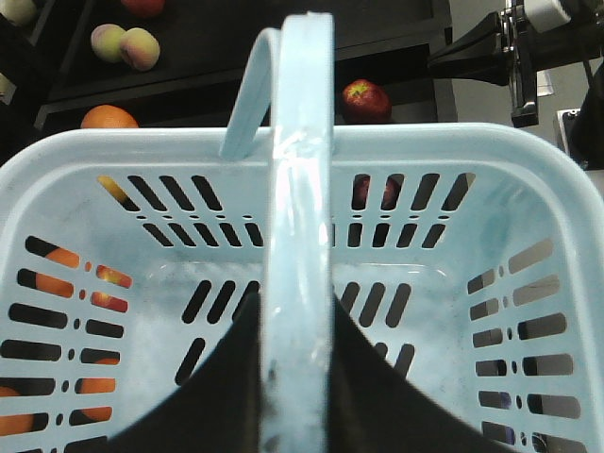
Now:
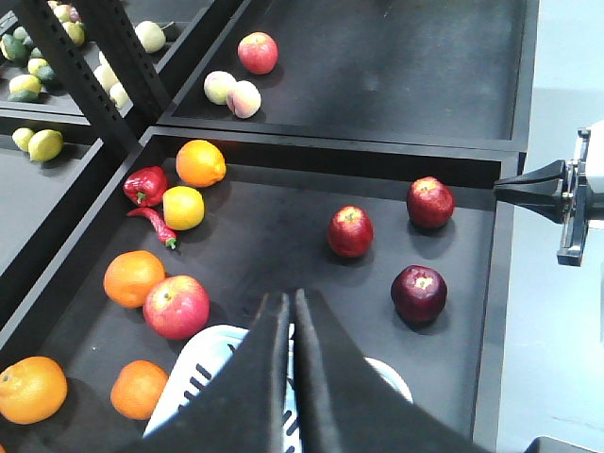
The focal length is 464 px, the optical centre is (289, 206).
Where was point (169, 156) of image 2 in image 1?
hidden
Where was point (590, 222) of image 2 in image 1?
[538, 74]
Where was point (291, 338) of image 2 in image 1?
moved
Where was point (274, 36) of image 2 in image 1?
out of view
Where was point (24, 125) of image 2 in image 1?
out of view
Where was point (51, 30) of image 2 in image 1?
out of view
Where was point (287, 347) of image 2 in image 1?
moved
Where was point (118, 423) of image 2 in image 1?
hidden
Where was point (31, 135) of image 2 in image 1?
out of view
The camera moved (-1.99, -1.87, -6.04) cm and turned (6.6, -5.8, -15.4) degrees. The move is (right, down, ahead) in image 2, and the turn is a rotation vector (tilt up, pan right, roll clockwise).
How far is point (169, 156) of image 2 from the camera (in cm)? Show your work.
Same point in image 1: hidden, so can't triangulate
Depth by eye ≈ 103.8 cm
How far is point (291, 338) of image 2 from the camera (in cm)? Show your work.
Same point in image 1: it moved, so can't triangulate
Depth by eye ≈ 9.1 cm
